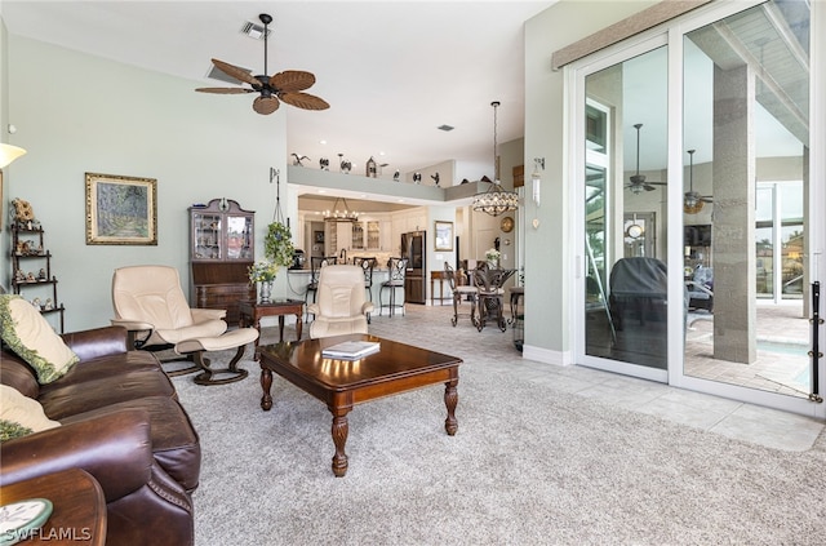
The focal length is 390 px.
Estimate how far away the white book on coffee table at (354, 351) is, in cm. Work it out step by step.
Opposite edges: (321, 351), (379, 349)
Real size ≈ 38.9 cm
Size in pixels = sqrt((379 - 321)^2 + (351 - 349)^2) = 58 px
Depth = focal length * real size / size in pixels = 390 * 38.9 / 58 = 261.6 cm
